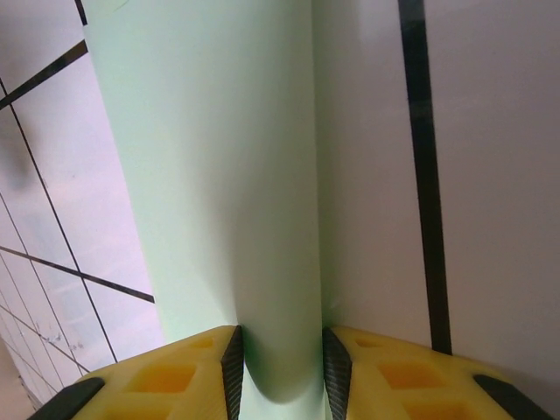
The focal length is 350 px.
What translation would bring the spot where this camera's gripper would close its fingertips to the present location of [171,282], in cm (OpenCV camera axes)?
(-4.4, -0.8, 4.1)

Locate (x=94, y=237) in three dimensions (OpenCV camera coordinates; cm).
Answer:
(-9.1, 1.2, 16.8)

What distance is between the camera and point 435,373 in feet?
0.217

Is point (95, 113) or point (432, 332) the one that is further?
point (95, 113)

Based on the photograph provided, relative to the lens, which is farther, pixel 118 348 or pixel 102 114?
pixel 118 348

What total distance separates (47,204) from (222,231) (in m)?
0.147

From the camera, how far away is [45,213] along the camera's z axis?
20.1cm

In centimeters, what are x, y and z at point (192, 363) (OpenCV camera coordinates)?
(-1.8, 3.0, 7.0)

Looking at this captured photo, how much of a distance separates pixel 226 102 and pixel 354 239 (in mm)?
44

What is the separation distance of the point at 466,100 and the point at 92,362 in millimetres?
299

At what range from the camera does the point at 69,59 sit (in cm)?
12.4

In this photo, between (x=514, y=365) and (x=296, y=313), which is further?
(x=296, y=313)

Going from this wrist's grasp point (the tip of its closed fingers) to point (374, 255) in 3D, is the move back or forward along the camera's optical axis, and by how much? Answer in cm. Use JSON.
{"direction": "back", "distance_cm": 1.8}

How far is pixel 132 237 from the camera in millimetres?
143

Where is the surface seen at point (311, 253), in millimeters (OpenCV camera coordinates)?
(8, 10, 84)

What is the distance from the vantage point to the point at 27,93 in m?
0.157

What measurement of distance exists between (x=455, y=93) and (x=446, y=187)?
0.016 meters

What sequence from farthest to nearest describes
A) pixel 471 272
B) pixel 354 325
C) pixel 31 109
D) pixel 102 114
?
pixel 31 109, pixel 102 114, pixel 354 325, pixel 471 272

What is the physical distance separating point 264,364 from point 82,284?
159 millimetres

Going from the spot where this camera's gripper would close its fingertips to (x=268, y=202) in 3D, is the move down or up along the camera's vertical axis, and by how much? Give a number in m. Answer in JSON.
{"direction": "up", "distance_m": 0.037}

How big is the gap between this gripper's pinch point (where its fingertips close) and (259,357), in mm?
11

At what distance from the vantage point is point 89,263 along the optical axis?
0.610 feet

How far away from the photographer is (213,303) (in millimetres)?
119

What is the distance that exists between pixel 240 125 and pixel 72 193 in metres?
0.125

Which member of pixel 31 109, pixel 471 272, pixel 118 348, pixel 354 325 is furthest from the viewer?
pixel 118 348

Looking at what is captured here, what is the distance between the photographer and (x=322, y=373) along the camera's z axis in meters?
0.093

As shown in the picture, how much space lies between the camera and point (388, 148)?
65 mm
